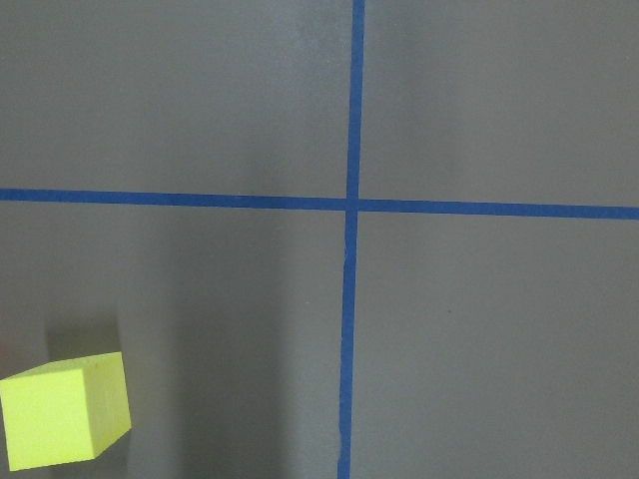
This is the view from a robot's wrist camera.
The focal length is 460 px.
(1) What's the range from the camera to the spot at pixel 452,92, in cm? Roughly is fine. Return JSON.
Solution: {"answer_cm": 38}
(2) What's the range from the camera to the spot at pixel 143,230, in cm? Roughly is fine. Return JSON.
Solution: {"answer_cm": 39}
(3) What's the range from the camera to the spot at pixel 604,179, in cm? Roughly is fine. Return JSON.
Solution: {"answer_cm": 38}
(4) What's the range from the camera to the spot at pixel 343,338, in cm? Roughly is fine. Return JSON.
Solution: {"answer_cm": 38}
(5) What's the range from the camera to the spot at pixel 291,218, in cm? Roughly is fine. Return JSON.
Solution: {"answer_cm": 38}
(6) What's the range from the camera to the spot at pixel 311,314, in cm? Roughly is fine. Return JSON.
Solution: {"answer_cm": 38}
